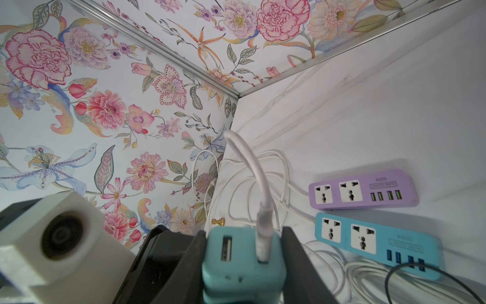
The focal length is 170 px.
Suppose the purple power strip at pixel (363,190) and the teal USB charger at pixel (242,266) trade spots. Would the purple power strip at pixel (363,190) then be the one farther right in the image?
no

Which of the two gets the larger horizontal pixel coordinate, the purple power strip at pixel (363,190) or the teal USB charger at pixel (242,266)?
the purple power strip

With only the camera's flash as light, would the blue power strip at pixel (375,244) receive more flash light than the teal USB charger at pixel (242,266)?
no

If the image were rotated by two quarter turns, would the blue power strip at pixel (375,244) sit on the left or right?
left

Would an on-camera flash light the teal USB charger at pixel (242,266) less strongly than the blue power strip at pixel (375,244)?
no

